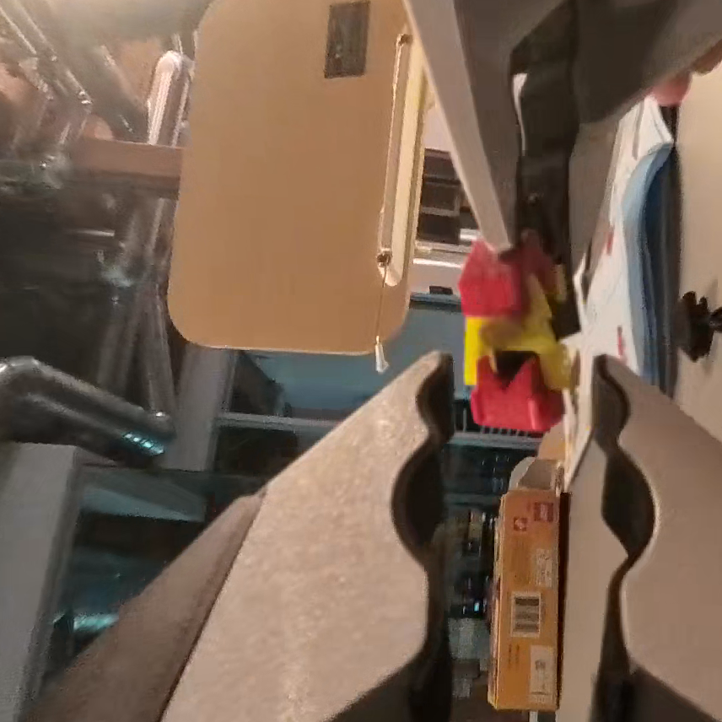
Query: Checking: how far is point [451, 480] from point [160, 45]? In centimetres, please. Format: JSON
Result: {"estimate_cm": 311.3}
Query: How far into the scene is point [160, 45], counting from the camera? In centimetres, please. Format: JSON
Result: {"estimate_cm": 429.6}
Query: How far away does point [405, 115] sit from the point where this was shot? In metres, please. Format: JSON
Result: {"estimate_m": 0.601}
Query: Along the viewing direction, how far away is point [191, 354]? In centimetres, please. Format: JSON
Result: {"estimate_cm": 456.9}
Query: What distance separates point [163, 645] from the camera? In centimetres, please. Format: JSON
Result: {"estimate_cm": 7.8}
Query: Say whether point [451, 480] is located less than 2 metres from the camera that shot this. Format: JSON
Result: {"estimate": false}
